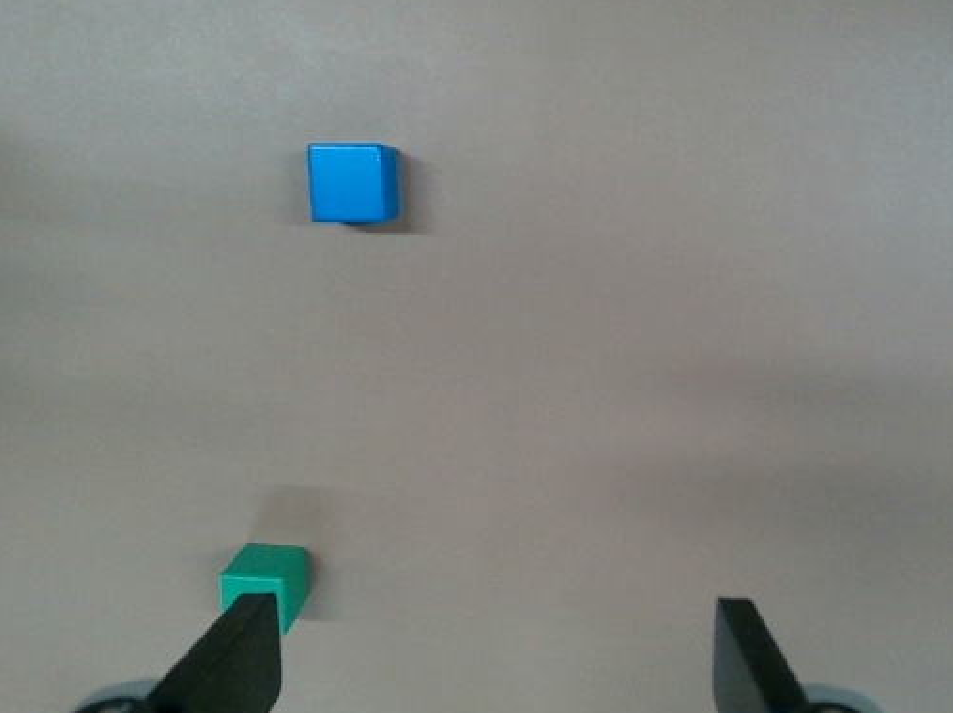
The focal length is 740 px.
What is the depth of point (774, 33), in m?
0.51
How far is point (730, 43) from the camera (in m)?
0.51
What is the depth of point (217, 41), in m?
0.51
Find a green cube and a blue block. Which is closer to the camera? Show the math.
Green cube: at (263, 568), depth ≈ 56.3 cm
Blue block: at (354, 190), depth ≈ 48.1 cm
Comparison: 48.1 < 56.3
Closer to the camera: blue block
